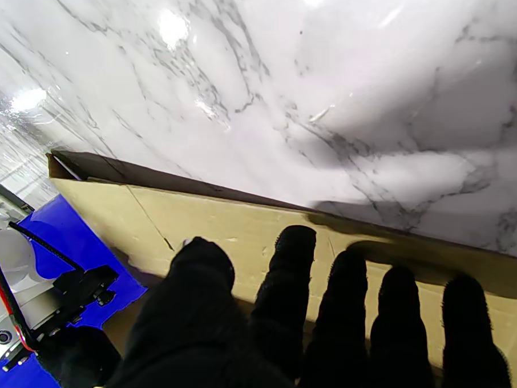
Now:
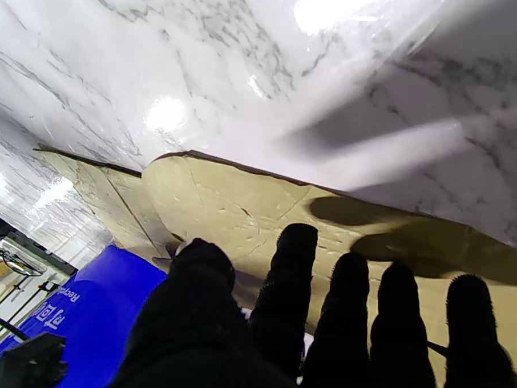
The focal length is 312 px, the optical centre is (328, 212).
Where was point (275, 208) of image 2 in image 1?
[215, 201]
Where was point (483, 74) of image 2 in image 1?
[359, 148]
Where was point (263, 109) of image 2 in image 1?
[206, 125]
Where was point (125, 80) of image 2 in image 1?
[85, 70]
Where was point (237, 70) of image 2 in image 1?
[184, 93]
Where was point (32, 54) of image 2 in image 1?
out of view
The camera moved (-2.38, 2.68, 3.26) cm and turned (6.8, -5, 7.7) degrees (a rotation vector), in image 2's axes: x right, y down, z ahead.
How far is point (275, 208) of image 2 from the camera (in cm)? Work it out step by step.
In image 1: (215, 201)
Lens distortion: small
Corrected for the turn = (215, 201) rotated by (-6.8, 5, -7.7) degrees = (246, 251)
Parallax in y = 251 - 208 = 43 px
Pixels from centre = 251 - 212 = 39 px
Depth = (focal length · move down - pixels from centre · move ahead) / parallax = (312 · 2.68 - 39 · 3.26) / 43 = (836.16 - 127.14) / 43 = 709.02 / 43 = 16.5 cm
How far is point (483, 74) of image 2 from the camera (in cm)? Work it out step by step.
In image 1: (359, 148)
Lens distortion: small
Corrected for the turn = (359, 148) rotated by (-6.8, 5, -7.7) degrees = (380, 180)
Parallax in y = 180 - 74 = 106 px
Pixels from centre = 180 - 212 = -32 px
Depth = (focal length · move down - pixels from centre · move ahead) / parallax = (312 · 2.68 - (-32) · 3.26) / 106 = (836.16 - (-104.32)) / 106 = 940.48 / 106 = 8.9 cm
